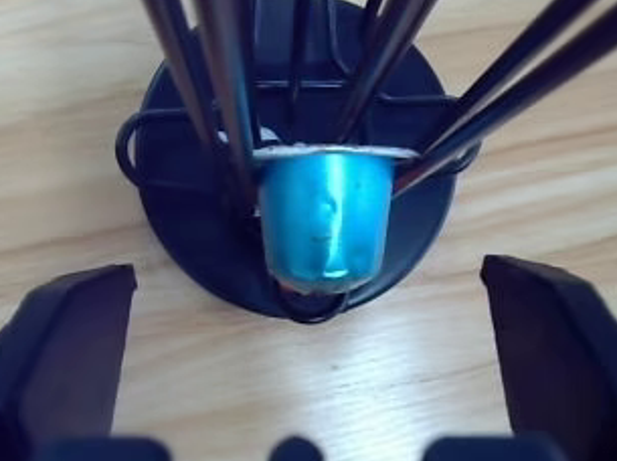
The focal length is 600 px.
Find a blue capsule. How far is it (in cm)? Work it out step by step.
Pixel: (330, 213)
Endpoints: (327, 293), (334, 143)
Span in pixels = sqrt((334 - 327)^2 + (293 - 143)^2) = 150 px
Physical span: about 2.8 cm
Distance from the camera = focal length * physical span / span in pixels = 600 * 2.8 / 150 = 11.2 cm
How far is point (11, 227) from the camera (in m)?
0.206
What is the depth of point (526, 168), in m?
0.215
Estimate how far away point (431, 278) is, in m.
0.214
